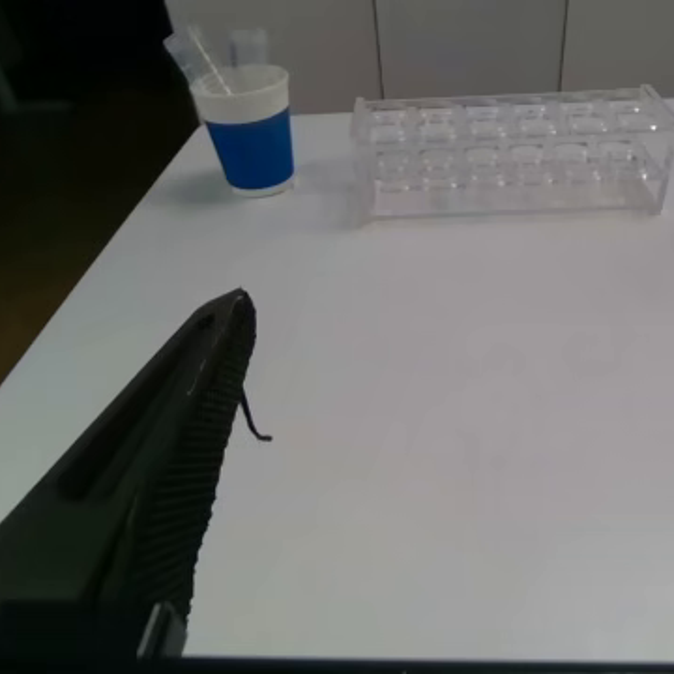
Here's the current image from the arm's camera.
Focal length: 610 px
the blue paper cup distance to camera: 46 centimeters.
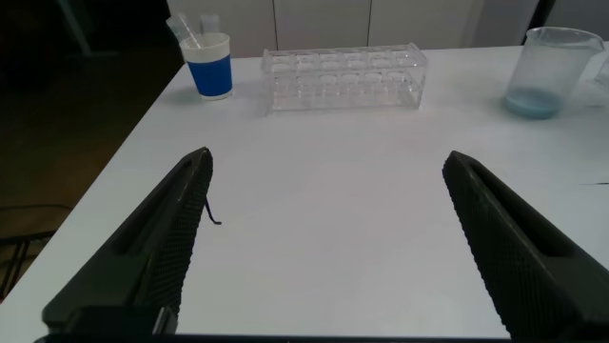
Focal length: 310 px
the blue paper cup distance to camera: 47 centimeters.
